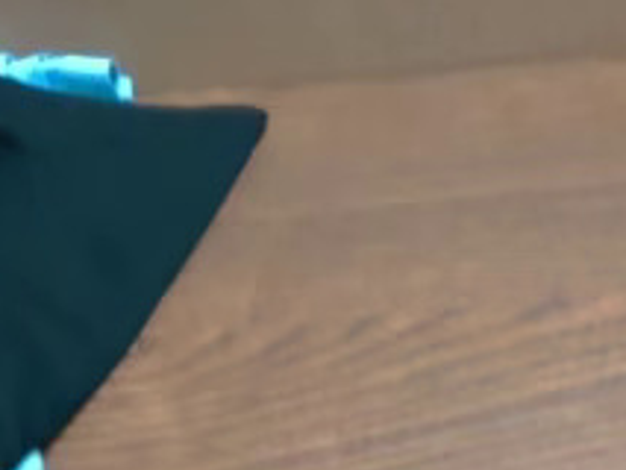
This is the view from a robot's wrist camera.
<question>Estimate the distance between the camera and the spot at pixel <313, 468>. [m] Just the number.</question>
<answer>0.346</answer>
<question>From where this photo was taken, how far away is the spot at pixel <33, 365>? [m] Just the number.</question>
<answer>0.395</answer>
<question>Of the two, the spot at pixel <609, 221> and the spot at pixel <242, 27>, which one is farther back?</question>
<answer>spot at pixel <242, 27></answer>
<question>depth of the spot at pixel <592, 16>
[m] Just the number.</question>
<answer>0.602</answer>
